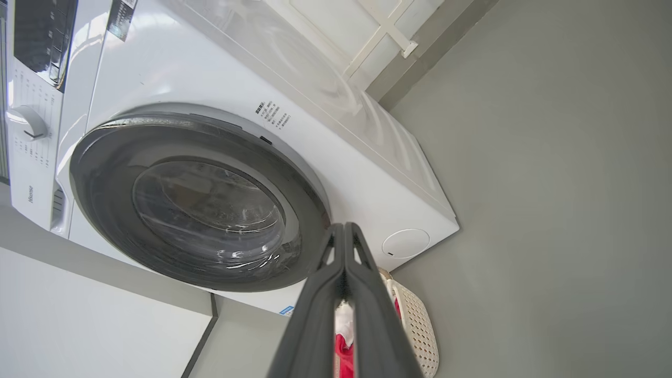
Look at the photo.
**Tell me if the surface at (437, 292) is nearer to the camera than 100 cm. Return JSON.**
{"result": true}

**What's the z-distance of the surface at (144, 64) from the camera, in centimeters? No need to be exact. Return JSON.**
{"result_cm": 34}

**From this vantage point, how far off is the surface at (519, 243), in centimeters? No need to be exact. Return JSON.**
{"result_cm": 48}

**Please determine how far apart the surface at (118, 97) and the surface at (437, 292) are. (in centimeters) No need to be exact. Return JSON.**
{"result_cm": 68}

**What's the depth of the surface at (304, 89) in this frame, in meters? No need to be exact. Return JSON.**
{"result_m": 0.44}

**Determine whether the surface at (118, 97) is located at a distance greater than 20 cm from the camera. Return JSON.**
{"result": true}

